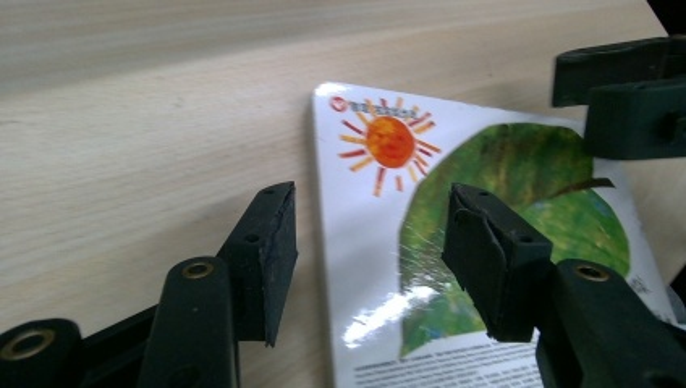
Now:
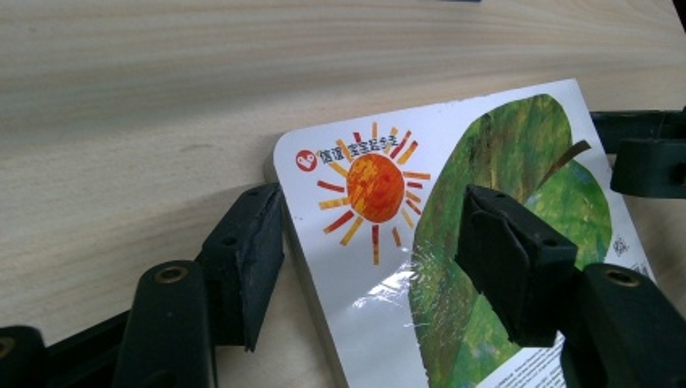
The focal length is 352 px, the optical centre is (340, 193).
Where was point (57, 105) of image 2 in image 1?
out of view
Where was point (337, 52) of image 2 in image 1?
[181, 22]
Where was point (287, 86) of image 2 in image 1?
[117, 58]
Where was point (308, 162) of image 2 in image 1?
moved
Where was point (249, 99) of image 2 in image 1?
[70, 73]
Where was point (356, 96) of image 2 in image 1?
[205, 62]
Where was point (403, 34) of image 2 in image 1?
[266, 0]
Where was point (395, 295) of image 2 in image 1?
hidden
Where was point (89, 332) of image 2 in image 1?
on the gripper
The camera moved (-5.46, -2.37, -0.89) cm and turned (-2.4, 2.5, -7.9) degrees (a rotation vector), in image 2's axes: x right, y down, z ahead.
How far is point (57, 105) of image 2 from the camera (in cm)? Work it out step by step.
Same point in image 1: out of view, so can't triangulate
Depth by eye ~ 8.8 cm
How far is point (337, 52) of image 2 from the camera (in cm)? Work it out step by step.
Same point in image 1: (181, 22)
Lens distortion: small
With the camera's turn undone = (181, 22) rotated by (2.4, -2.5, 7.9) degrees = (186, -23)
Parallax in x = 186 - 337 = -151 px
Pixels from centre = 186 - 340 = -154 px
Depth = (focal length * move right - pixels from centre * move ahead) / parallax = (352 * (-5.46) - (-154) * (-0.89)) / (-151) = (-1921.92 - 137.06) / (-151) = -2058.98 / (-151) = 13.6 cm
